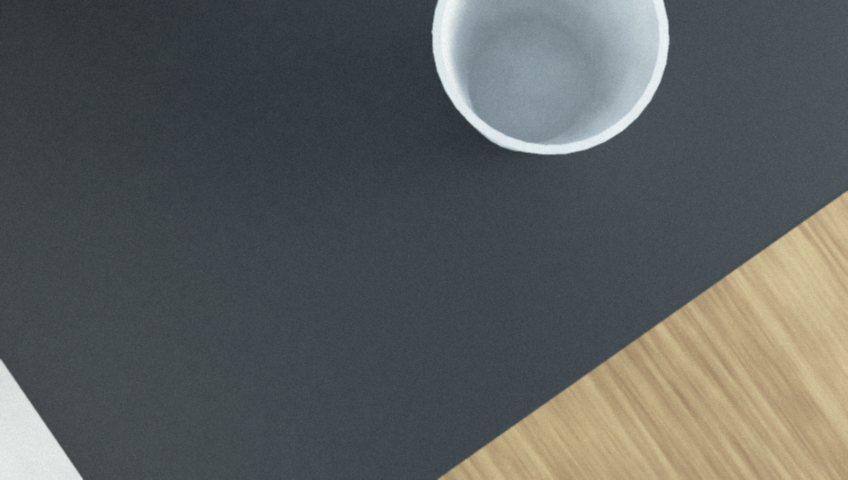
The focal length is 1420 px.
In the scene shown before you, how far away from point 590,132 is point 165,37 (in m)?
0.191

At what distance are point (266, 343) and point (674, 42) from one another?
210 mm

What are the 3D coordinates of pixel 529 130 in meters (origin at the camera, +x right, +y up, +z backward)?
(0.043, 0.045, -0.583)

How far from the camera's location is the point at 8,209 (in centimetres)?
58.6

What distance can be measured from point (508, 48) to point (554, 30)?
2.0cm

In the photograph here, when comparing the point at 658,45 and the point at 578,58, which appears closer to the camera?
the point at 658,45

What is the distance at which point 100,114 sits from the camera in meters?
0.588

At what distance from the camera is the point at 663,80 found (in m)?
0.588

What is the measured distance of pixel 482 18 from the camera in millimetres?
554

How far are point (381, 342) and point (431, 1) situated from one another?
0.470 feet

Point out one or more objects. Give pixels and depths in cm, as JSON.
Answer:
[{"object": "cup", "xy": [550, 67], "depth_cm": 58.4}]

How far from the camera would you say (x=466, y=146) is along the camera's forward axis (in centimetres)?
58.7

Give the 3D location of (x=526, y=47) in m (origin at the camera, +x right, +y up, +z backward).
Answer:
(0.042, 0.079, -0.585)

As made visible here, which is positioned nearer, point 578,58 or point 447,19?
point 447,19

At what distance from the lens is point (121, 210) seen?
58.6 cm

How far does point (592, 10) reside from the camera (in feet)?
1.780

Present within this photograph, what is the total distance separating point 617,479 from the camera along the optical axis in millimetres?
1254
